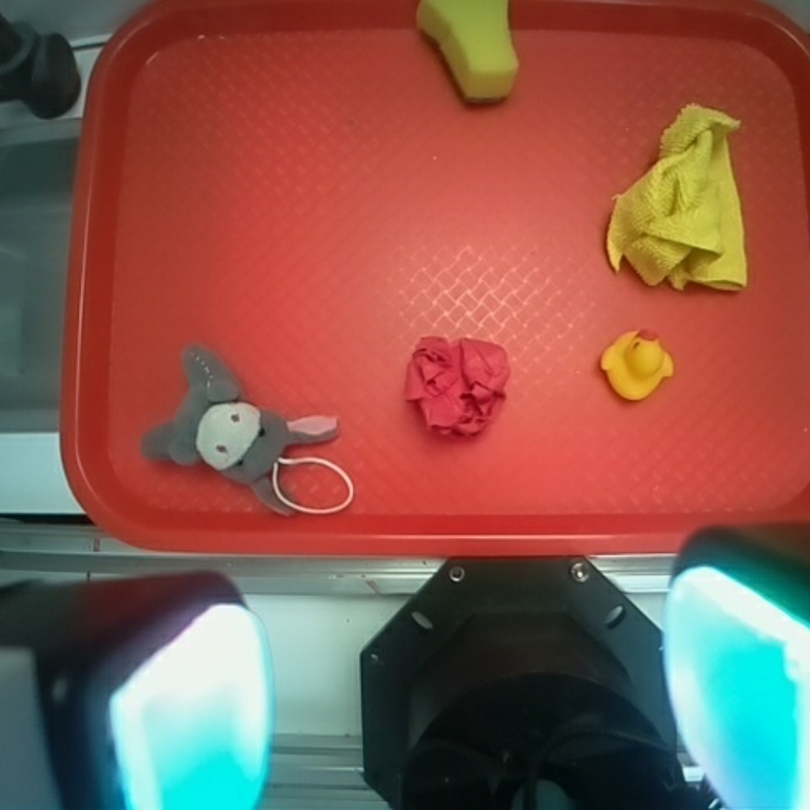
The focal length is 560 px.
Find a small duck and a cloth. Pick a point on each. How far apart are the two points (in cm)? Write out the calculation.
Small duck: pixel (635, 365), depth ≈ 27.2 cm
Cloth: pixel (680, 206), depth ≈ 25.5 cm
Difference across the image ≈ 7.5 cm
Depth difference = 27.2 − 25.5 = 1.7 cm
Straight-line distance = √(difference across the image² + depth difference²) = √(7.5² + 1.7²) = 7.7 cm
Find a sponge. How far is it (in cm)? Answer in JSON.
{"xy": [471, 41], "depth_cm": 27.6}
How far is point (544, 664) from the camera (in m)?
0.208
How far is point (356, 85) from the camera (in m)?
0.295
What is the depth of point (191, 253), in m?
0.288
